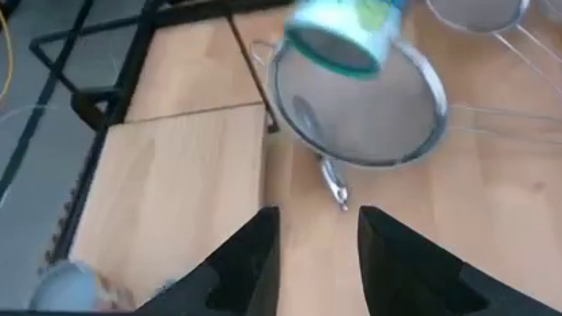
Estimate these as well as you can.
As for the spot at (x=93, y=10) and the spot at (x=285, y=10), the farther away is the spot at (x=93, y=10).
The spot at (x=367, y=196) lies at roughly 42.9 cm from the camera.
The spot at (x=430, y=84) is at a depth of 43.7 cm.
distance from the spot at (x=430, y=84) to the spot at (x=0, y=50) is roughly 260.4 cm
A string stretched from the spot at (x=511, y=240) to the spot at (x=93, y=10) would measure 245.2 cm.
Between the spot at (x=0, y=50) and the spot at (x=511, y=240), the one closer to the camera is the spot at (x=511, y=240).
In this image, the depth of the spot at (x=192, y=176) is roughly 44.1 cm.
